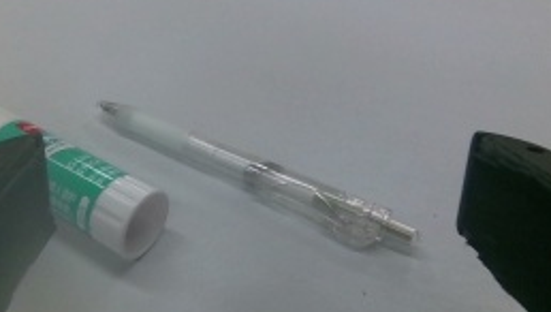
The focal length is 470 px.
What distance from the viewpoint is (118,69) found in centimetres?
24.4

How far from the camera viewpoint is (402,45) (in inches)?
11.15

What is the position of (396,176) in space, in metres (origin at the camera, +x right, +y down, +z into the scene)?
(0.048, 0.008, 0.198)

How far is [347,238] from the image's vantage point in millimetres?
172

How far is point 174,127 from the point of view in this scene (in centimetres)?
20.3

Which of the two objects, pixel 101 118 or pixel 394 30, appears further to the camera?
pixel 394 30

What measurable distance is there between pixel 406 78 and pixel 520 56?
2.93 inches

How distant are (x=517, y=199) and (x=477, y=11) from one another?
0.281 metres

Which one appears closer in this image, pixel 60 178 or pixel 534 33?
pixel 60 178

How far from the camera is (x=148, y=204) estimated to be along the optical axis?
14.8 centimetres

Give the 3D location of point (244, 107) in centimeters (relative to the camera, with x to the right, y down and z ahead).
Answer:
(-1.6, -2.4, 22.6)

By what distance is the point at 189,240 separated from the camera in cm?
16.5

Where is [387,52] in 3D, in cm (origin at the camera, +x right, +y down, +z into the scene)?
(6.4, -6.1, 27.6)

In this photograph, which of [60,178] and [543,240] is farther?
[60,178]

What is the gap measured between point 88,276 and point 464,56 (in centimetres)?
23.2

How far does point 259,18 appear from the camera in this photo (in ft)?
0.989

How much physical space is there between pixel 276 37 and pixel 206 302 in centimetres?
18.0

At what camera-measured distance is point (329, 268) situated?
163 millimetres

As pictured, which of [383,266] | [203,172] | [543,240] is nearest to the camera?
[543,240]

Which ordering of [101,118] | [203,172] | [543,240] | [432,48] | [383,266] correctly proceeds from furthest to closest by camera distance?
[432,48] → [101,118] → [203,172] → [383,266] → [543,240]

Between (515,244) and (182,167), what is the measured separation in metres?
0.134

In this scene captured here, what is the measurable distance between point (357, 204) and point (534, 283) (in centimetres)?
9.4

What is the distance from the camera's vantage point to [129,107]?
210 millimetres
